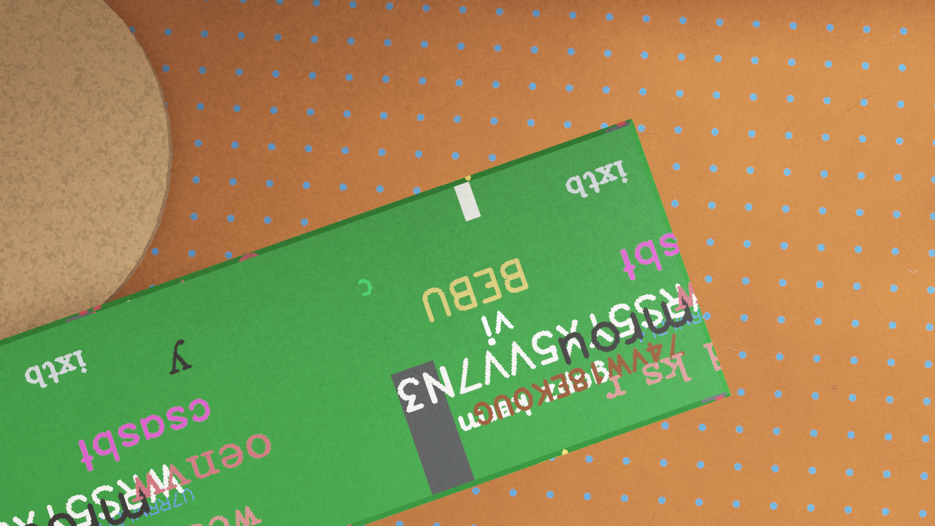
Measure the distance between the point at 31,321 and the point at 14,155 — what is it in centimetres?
4.0

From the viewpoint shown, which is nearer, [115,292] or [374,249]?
[374,249]

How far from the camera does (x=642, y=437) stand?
0.346m

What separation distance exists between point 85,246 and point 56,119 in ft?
0.102

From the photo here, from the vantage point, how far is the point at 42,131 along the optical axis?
0.346 meters

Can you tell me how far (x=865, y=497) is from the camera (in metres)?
0.345

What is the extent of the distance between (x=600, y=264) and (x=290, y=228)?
6.81 inches

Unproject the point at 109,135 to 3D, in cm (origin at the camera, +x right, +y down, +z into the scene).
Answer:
(-8.5, -3.0, 34.6)

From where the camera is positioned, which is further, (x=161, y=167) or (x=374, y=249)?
(x=161, y=167)

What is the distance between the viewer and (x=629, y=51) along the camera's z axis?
0.350 metres

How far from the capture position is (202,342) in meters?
0.186

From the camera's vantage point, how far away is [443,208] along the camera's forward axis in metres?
0.187

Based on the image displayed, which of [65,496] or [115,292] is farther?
[115,292]

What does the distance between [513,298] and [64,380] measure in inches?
2.30

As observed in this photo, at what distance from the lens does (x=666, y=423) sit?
0.346 metres

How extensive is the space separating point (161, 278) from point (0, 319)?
3.9cm

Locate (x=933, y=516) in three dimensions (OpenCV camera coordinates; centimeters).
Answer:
(11.0, 6.0, 34.5)

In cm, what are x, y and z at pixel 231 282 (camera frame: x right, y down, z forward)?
(-3.0, 0.2, 18.6)

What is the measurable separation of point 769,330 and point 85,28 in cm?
17.8

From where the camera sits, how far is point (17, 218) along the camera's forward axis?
1.131 feet

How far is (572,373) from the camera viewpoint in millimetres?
186
